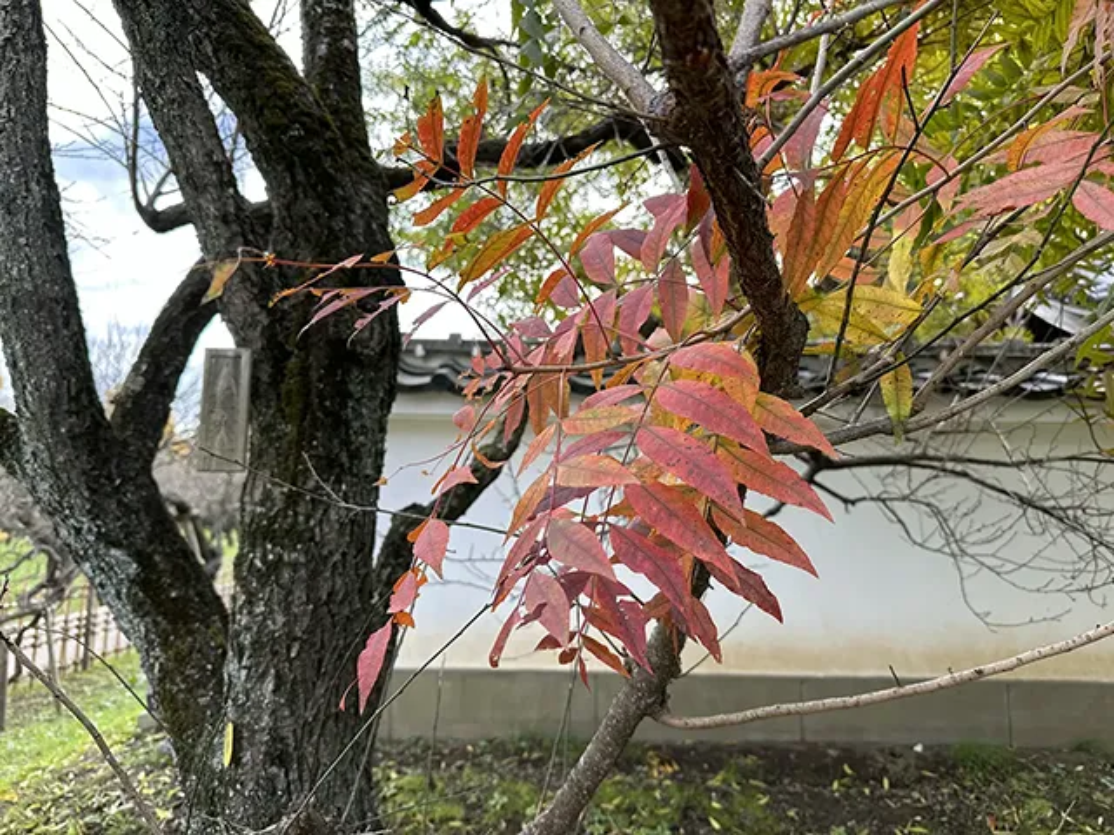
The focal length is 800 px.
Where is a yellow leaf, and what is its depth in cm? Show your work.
Location: (899, 397)
Endpoints: (899, 354), (899, 442)
Size in pixels = 442 - 354 = 88 px
Real size ~ 6.1 cm
Distance from the camera = focal length * real size / size in pixels = 800 * 6.1 / 88 = 55.5 cm
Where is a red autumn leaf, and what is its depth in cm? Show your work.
Location: (879, 93)
Endpoints: (836, 160), (919, 23)
Size in pixels = sqrt((919 - 836)**2 + (160 - 23)**2) = 160 px
Real size ~ 8.6 cm
Distance from the camera = focal length * real size / size in pixels = 800 * 8.6 / 160 = 43.0 cm
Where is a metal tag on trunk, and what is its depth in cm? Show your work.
Location: (223, 411)
Endpoints: (218, 472), (230, 348)
Size in pixels = sqrt((230 - 218)**2 + (472 - 348)**2) = 125 px
Real size ~ 16.0 cm
Distance from the camera = focal length * real size / size in pixels = 800 * 16.0 / 125 = 102.4 cm
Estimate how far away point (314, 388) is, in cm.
104.4
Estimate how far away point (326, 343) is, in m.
1.05
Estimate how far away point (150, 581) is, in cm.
109.5
